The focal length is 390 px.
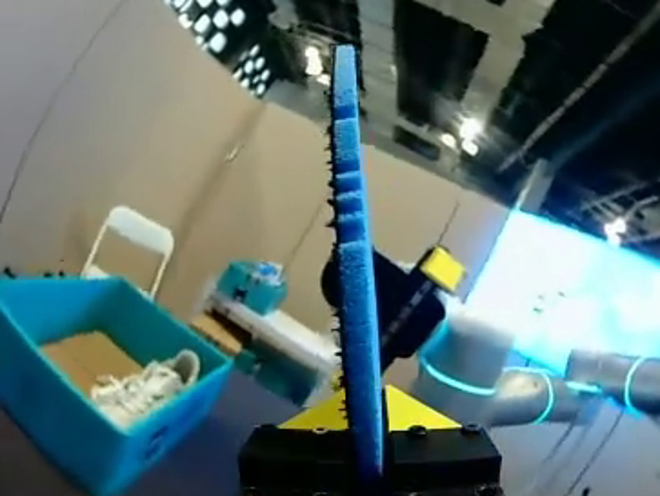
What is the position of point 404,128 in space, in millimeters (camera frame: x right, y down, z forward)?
(1308, -2152, 6564)

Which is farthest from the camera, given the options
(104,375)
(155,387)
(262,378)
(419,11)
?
(419,11)

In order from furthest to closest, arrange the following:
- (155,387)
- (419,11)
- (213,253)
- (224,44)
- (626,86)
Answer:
(224,44)
(419,11)
(626,86)
(213,253)
(155,387)

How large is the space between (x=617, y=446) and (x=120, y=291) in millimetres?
2654

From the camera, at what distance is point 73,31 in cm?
127.3

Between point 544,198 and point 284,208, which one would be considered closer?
point 284,208

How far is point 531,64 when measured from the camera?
384.9 cm

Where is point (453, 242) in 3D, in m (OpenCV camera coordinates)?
(0.715, -0.031, 2.153)

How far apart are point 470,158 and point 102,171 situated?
5847 mm

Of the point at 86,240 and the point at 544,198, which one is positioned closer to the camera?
the point at 86,240

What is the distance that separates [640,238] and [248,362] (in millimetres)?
6512

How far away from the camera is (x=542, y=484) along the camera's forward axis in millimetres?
1771

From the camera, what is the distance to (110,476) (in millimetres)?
330

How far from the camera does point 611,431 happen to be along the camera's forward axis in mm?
1696

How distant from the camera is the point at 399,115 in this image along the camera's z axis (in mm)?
6419

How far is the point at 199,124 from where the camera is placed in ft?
8.204

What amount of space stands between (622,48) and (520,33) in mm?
1224

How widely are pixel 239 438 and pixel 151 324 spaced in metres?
0.282

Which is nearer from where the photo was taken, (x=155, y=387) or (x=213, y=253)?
(x=155, y=387)

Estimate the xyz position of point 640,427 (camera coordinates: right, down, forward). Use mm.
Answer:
(1909, 1164, 1623)

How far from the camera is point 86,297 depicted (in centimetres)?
61.8

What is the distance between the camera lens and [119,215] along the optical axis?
189.5 centimetres

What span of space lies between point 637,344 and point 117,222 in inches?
102.05
